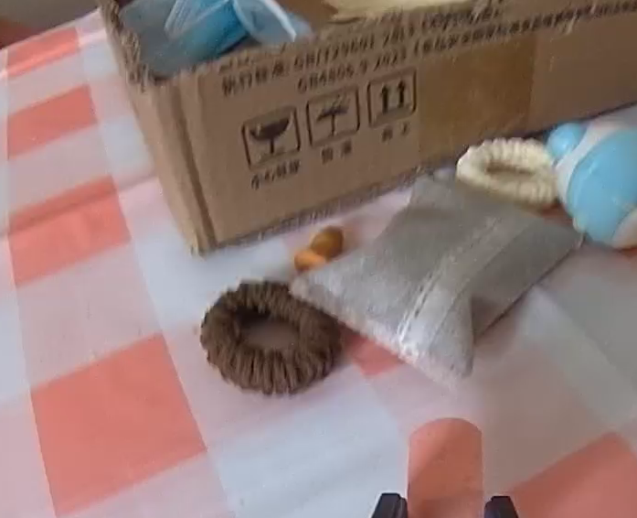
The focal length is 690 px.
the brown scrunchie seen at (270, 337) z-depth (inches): 9
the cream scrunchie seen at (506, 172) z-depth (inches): 11
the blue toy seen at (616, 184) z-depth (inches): 8
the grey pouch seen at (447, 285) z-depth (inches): 8
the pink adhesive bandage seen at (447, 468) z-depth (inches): 6
